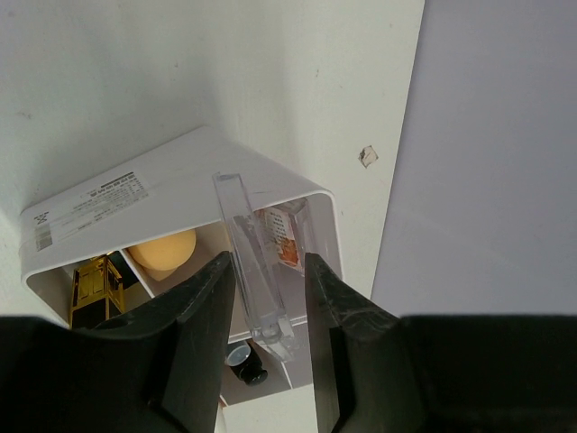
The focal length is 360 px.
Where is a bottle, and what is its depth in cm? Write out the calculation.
Position in the image: (243, 360)
Endpoints: (233, 373), (257, 353)
Size in pixels = √((257 - 233)² + (373 - 353)²) = 31 px
Physical size ≈ 2.4 cm
Depth = focal length × physical size / size in pixels = 360 × 2.4 / 31 = 27.9 cm
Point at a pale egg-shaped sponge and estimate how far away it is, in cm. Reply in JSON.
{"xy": [165, 253], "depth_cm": 20.2}
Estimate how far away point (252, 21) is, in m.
0.249
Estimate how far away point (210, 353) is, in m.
0.102
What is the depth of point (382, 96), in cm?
36.2
